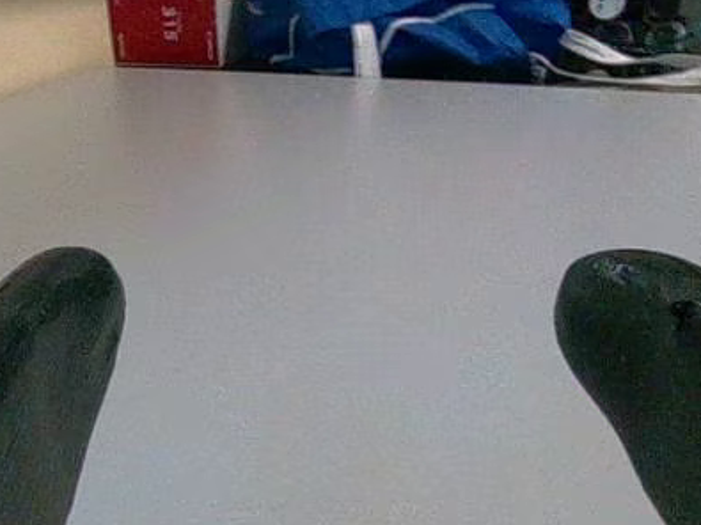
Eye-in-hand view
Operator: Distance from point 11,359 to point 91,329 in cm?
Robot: 2.2
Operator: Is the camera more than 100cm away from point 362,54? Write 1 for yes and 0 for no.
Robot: 0
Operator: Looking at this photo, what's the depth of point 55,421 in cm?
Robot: 7.7
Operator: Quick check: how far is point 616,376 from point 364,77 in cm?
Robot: 72.5
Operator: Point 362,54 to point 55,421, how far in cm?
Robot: 74.6
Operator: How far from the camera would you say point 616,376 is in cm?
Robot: 9.5
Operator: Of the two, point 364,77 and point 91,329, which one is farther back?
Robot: point 364,77
